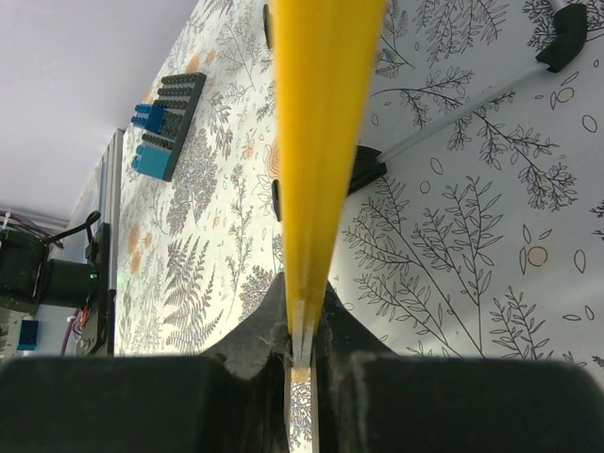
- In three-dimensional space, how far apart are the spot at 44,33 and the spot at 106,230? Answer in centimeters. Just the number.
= 29.4
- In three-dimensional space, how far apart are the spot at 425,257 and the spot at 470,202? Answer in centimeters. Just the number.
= 3.2
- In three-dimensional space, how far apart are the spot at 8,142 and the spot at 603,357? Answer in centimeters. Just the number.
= 85.3
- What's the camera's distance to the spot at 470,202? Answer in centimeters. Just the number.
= 17.7
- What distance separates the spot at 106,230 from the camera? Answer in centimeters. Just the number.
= 60.1
